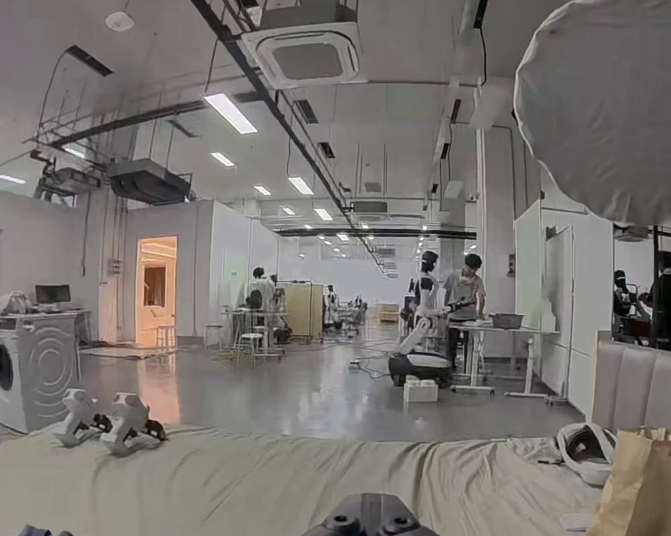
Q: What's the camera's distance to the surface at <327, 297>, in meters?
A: 7.13 m
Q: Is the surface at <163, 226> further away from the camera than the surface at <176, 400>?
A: Yes
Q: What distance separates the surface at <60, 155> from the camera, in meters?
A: 6.17 m
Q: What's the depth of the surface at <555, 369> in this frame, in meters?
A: 3.49 m
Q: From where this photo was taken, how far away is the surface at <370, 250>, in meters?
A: 7.23 m
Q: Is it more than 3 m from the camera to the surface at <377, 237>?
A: Yes
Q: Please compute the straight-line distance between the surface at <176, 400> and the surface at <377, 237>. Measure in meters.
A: 4.90 m
